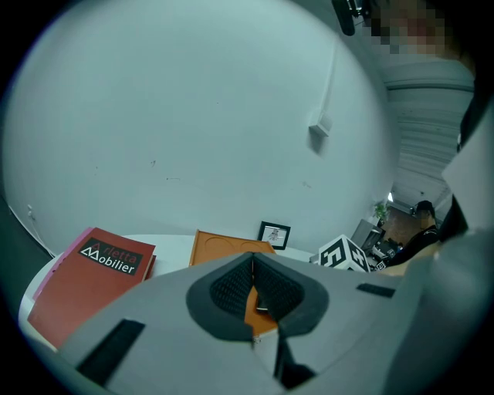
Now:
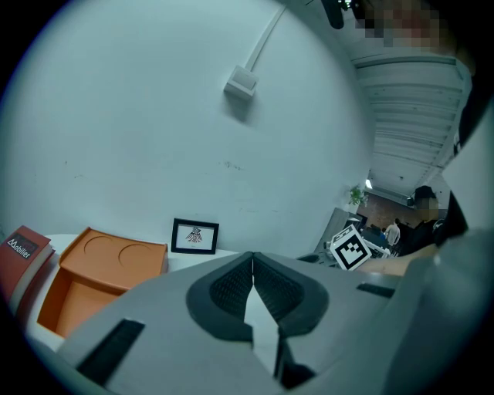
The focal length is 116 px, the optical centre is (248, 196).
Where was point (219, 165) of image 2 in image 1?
[299, 184]
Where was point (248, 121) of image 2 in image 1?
[321, 152]
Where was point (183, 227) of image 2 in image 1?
[267, 228]
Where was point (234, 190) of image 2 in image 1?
[304, 202]
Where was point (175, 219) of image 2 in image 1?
[262, 222]
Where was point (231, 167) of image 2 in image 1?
[306, 185]
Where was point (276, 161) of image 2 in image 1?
[331, 182]
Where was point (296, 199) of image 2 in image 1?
[337, 210]
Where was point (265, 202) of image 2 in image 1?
[319, 212]
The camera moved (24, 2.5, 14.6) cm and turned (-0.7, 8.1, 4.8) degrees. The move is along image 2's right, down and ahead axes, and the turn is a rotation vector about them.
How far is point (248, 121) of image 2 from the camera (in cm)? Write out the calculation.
Match in image 1: (321, 152)
Lens distortion: too large to triangulate
Estimated depth ≈ 35.6 cm
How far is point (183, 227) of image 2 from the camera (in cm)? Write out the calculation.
Match in image 1: (267, 228)
Lens distortion: too large to triangulate
Estimated depth ≈ 35.1 cm
